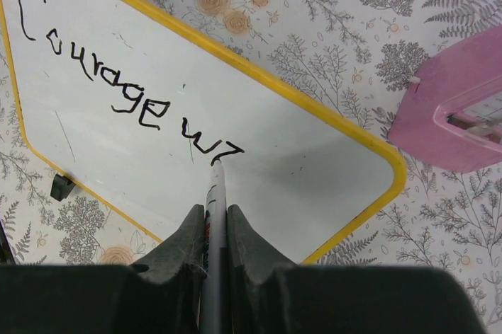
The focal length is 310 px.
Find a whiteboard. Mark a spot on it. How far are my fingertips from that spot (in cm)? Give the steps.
Where the fingertips would meet: pixel (215, 211), depth ~ 14.9 cm
Whiteboard: pixel (142, 104), depth ~ 21.4 cm
Forward = object depth - fingertip depth = 21.4 - 14.9 = 6.5 cm
Right of the fingertips ~ -5.1 cm
Down from the fingertips ~ -6.7 cm
Straight-line distance = sqrt(forward**2 + right**2 + down**2) = sqrt(6.5**2 + (-5.1)**2 + (-6.7)**2) = 10.6 cm
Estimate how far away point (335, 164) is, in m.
0.17
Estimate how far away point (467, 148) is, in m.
0.28
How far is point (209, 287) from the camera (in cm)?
9.3
